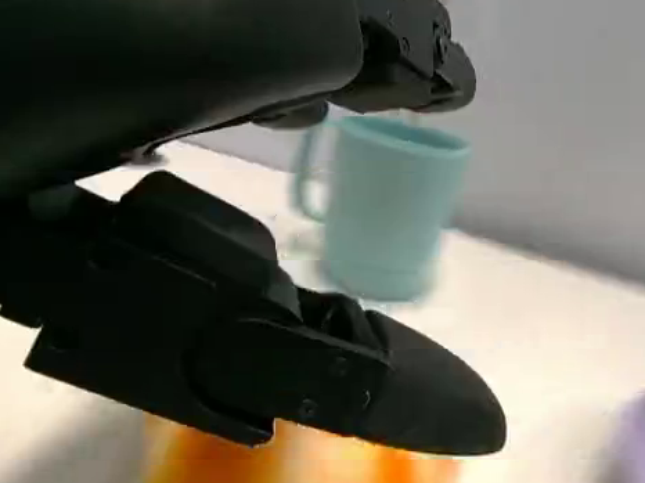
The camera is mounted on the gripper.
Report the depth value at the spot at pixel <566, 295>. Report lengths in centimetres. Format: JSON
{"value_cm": 40}
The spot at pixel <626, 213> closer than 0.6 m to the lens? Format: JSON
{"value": true}
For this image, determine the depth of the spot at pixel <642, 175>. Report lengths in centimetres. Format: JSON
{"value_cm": 42}
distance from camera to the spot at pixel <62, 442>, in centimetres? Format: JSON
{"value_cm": 20}
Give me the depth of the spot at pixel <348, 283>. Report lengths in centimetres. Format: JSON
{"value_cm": 34}
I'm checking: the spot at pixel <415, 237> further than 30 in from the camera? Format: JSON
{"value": false}
